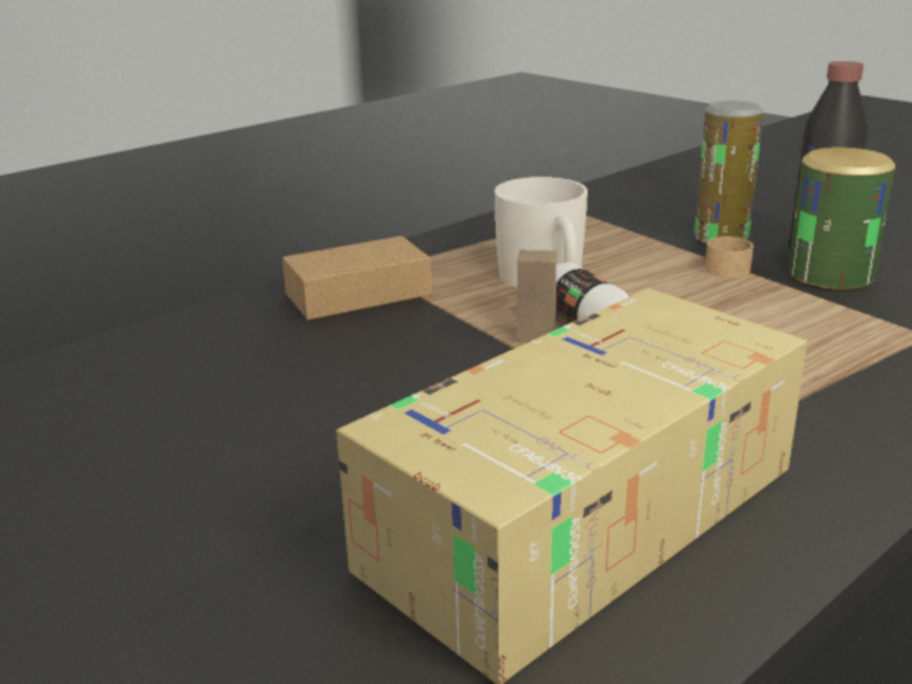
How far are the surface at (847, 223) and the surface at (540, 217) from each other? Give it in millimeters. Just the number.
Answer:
257
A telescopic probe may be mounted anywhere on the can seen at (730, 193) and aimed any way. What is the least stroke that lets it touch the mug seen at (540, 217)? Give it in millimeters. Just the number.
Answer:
140
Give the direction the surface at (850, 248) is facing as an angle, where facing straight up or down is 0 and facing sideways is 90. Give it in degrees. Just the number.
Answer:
90
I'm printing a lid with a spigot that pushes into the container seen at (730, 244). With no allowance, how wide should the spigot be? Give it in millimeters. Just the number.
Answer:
37
